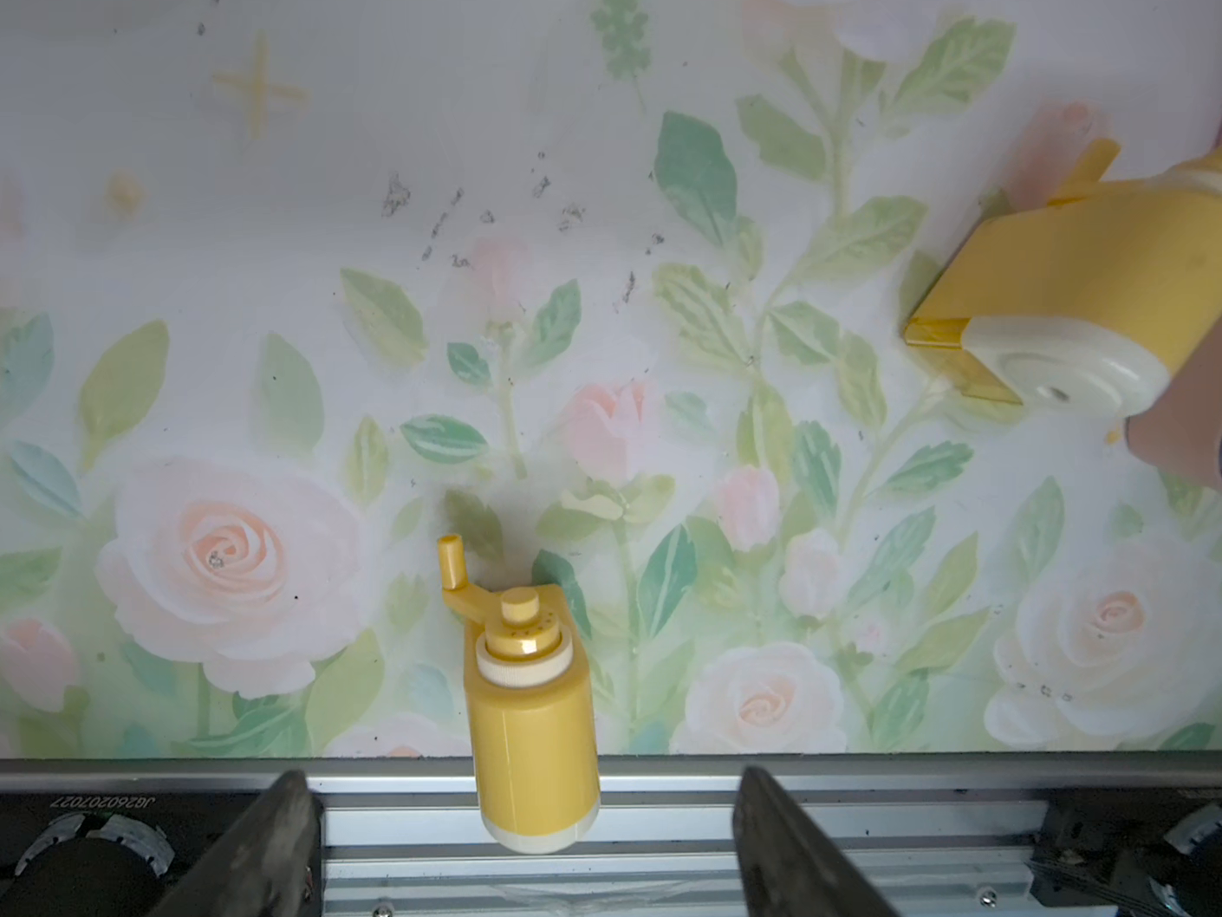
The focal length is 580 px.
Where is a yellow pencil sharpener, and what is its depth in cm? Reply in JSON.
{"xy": [1082, 292], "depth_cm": 19.9}
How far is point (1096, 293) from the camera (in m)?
0.20
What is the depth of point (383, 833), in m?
0.31
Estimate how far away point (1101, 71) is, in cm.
25.2
